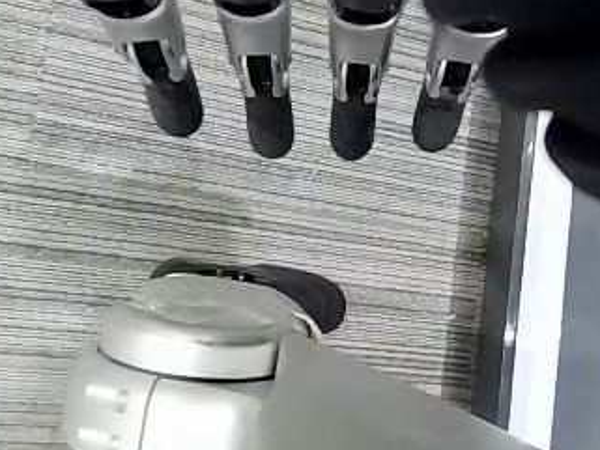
Q: The surface at (561, 133) is how far from the surface at (182, 351)? [mm] Roughly is fine.
A: 165
Q: Depth-wise, the surface at (182, 351) or the surface at (116, 98): which comes first?
A: surface at (182, 351)
Q: what is distance of the surface at (169, 161) to the camera
[mm] Roughly is fine.
A: 532
